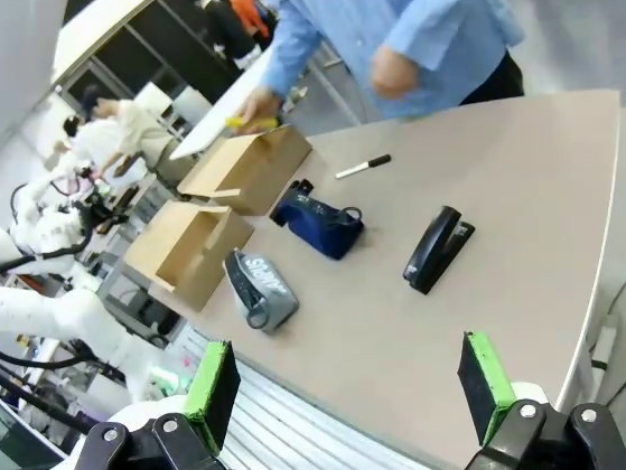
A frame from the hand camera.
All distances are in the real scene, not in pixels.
Pixel 540,166 and pixel 625,301 sit about 0.848 meters from each other.
Along the camera's viewing axis, pixel 289,142 is 0.946 meters out.
Looking at pixel 469,431 and pixel 540,166, the camera sits closer to pixel 469,431.
Judging by eye, pixel 625,301 is 0.979 meters from the camera.
In this image, the depth of pixel 437,433 is roughly 0.389 meters.
